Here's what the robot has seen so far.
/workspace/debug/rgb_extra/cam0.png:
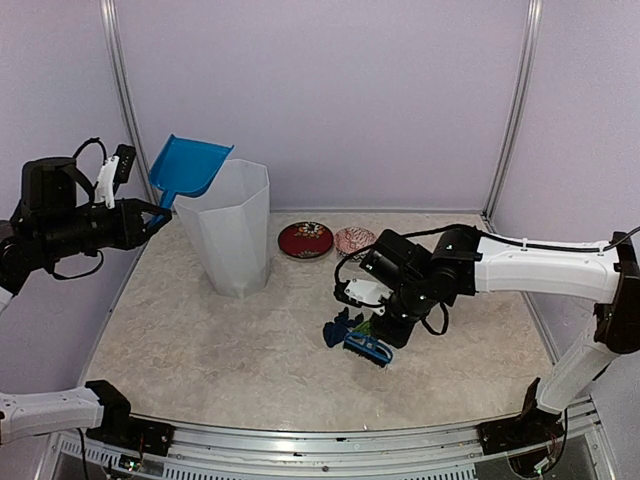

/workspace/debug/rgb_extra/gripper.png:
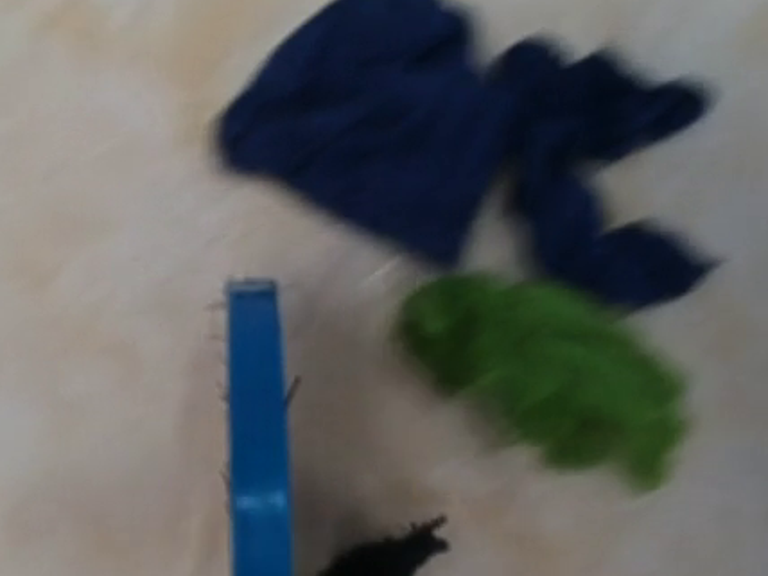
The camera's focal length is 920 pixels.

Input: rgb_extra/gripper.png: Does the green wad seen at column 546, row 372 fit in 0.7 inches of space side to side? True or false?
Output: false
